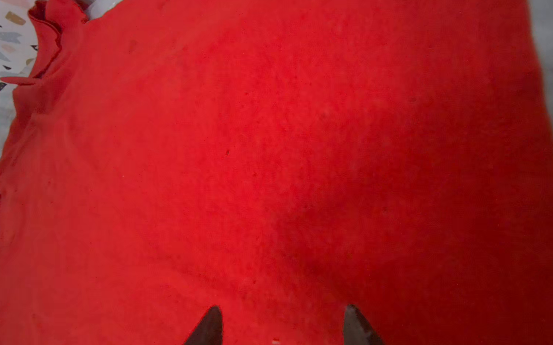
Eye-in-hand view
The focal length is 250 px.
- distance from camera to the spot at x=83, y=33: 0.311 metres
- distance from camera to the spot at x=8, y=197: 0.354 metres
- distance from camera to the spot at x=288, y=69: 0.140 metres
